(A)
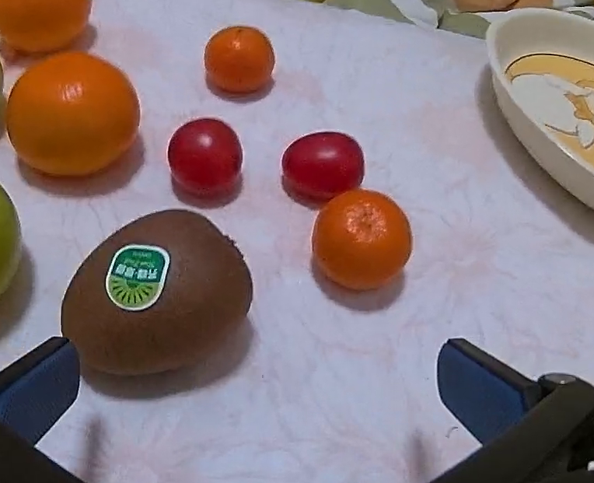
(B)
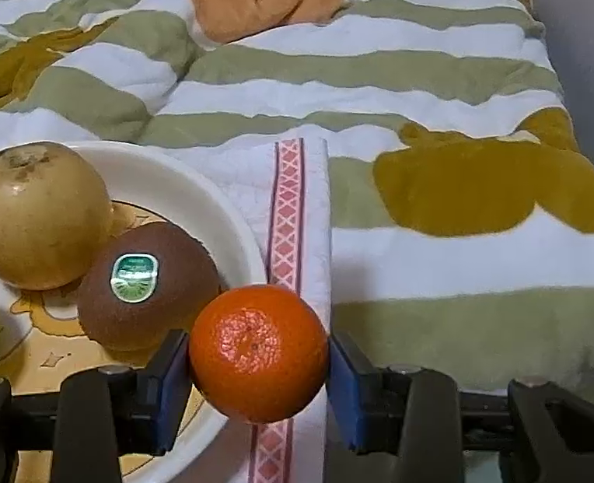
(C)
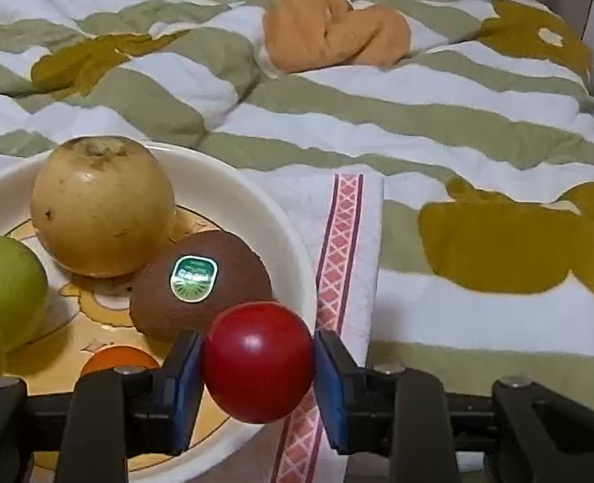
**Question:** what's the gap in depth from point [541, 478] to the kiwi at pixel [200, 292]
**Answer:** 176 millimetres

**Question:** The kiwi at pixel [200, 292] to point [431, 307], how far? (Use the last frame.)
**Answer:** 252 millimetres

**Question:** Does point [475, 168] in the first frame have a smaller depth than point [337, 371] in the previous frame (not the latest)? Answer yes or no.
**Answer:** no

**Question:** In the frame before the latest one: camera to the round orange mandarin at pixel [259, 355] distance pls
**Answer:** 128 millimetres

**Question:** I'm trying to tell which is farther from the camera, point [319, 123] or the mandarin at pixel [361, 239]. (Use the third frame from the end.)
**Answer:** point [319, 123]

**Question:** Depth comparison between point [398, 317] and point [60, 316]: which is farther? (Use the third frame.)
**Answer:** point [398, 317]

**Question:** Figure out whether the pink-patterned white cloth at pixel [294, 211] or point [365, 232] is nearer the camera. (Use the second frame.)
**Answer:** the pink-patterned white cloth at pixel [294, 211]

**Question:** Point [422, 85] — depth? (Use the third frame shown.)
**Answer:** 750 millimetres

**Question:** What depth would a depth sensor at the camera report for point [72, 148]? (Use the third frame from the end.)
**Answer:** 217 millimetres

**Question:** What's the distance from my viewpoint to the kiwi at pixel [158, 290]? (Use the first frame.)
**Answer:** 165 millimetres

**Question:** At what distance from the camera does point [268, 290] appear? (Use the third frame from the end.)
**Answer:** 219 millimetres

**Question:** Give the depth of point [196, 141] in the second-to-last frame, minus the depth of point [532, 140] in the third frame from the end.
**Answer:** 348 millimetres

